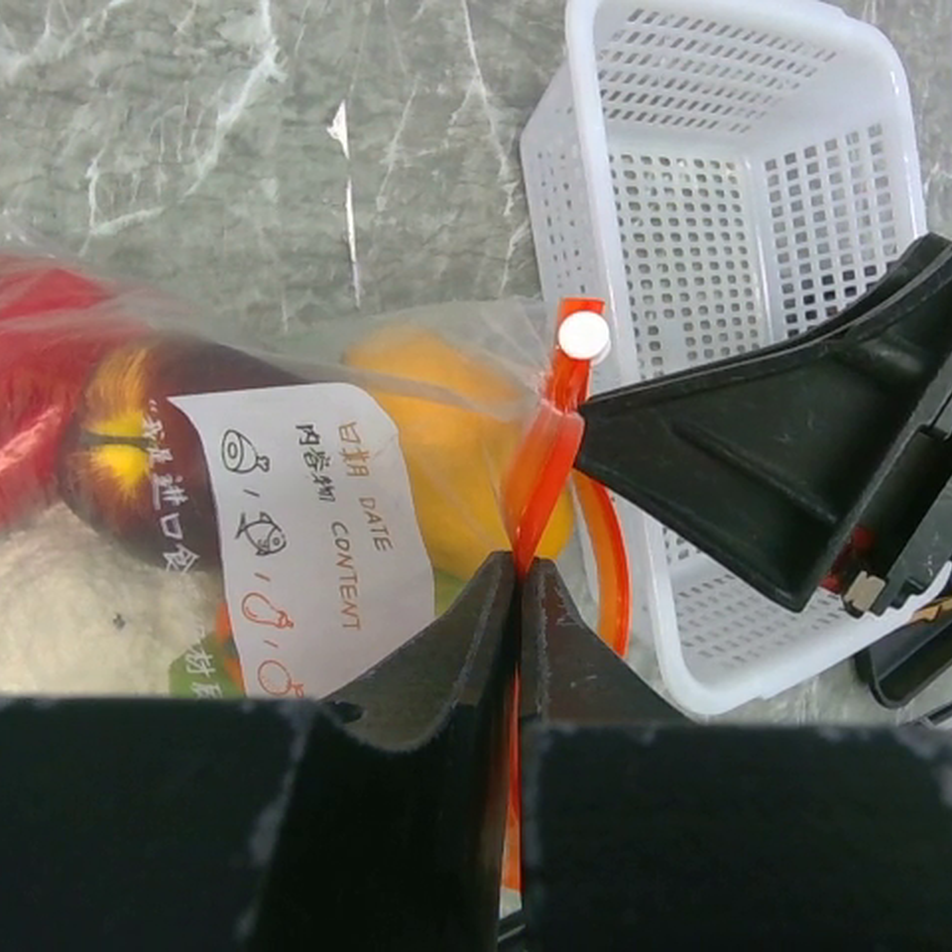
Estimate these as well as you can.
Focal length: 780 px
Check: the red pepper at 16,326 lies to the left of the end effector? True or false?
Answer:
True
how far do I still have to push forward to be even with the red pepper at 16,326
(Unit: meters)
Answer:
0.119 m
